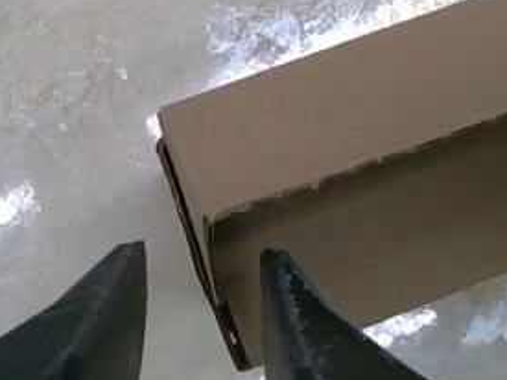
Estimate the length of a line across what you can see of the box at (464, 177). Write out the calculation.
Actual size ≈ 6.8 cm
Edge pixels: (409, 21), (499, 274)
Size in pixels = sqrt((499 - 409)^2 + (274 - 21)^2) = 269 px
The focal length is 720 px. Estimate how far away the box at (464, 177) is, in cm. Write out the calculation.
Depth = focal length * actual size / size in pixels = 720 * 6.8 / 269 = 18.2 cm
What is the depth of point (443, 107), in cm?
14.4
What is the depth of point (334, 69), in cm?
17.1
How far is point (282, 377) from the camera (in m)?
0.08
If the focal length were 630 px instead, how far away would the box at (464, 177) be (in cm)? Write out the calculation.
Depth = focal length * actual size / size in pixels = 630 * 6.8 / 269 = 15.9 cm
